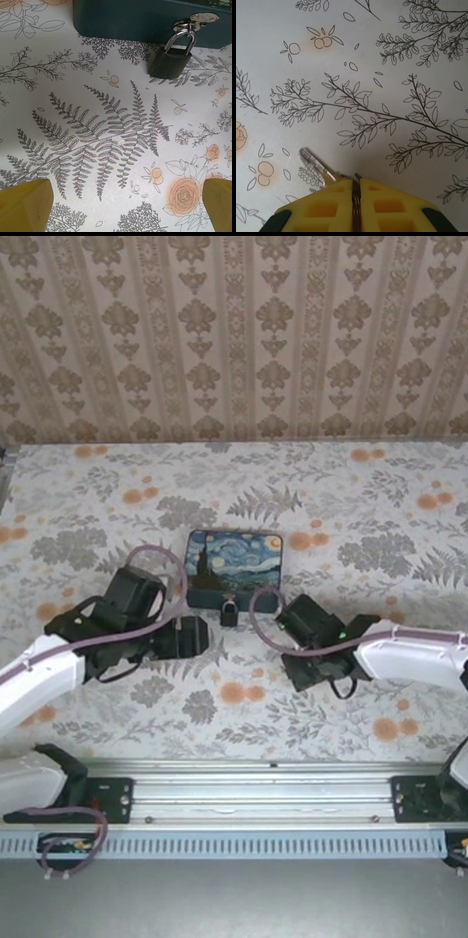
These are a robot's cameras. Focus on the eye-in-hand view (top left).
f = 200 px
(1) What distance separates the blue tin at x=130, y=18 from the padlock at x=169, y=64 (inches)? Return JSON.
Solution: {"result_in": 2}
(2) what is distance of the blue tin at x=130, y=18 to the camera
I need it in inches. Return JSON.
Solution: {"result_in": 6}
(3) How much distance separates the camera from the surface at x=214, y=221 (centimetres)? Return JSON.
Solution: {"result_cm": 9}
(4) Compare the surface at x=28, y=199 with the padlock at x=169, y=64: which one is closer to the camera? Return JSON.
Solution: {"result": "surface at x=28, y=199"}
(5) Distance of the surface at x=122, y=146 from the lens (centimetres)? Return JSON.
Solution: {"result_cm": 18}
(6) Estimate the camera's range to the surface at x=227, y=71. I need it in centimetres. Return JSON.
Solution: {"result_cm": 22}
